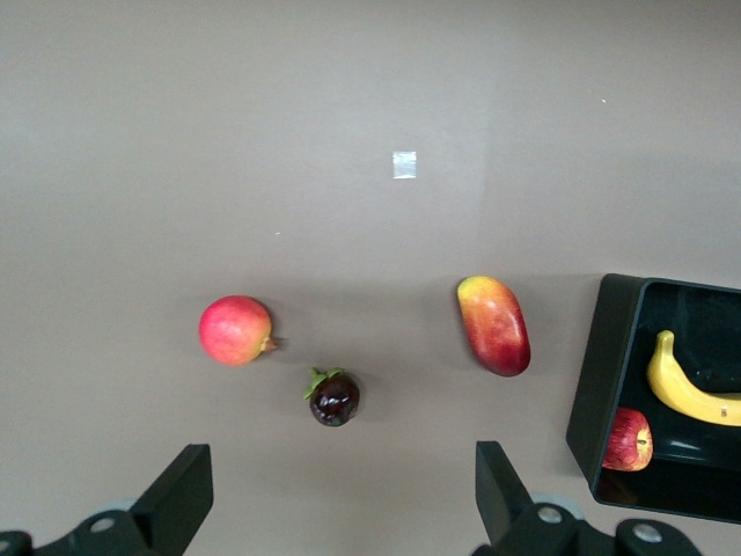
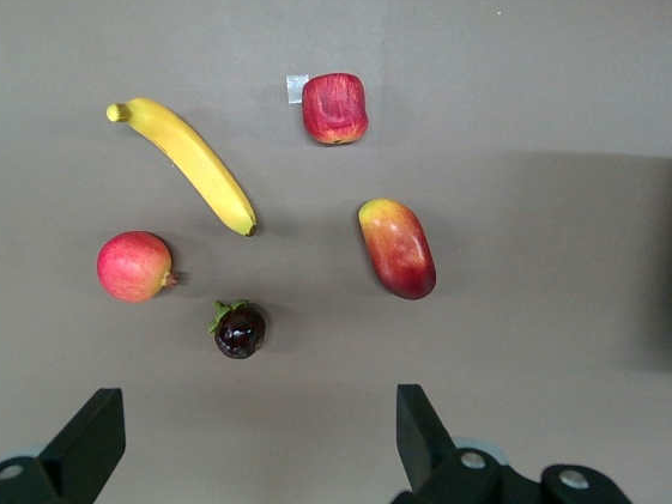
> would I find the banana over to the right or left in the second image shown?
left
